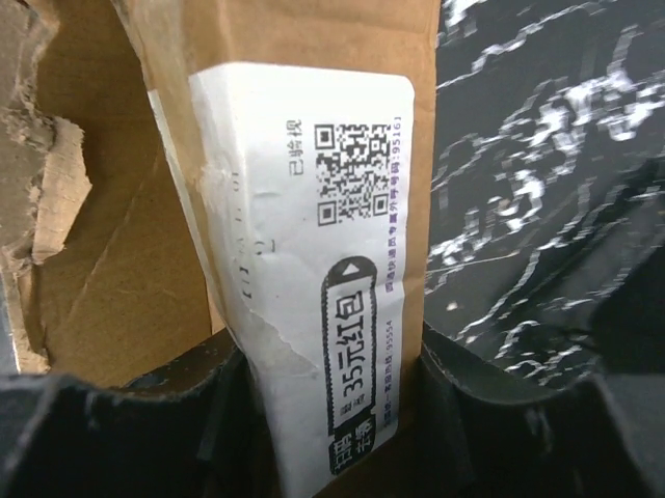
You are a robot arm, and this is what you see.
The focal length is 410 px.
From the lens, the white paper shipping label at (308,145) is about six centimetres away.
The small QR code is located nine centimetres from the end effector's fingertips.
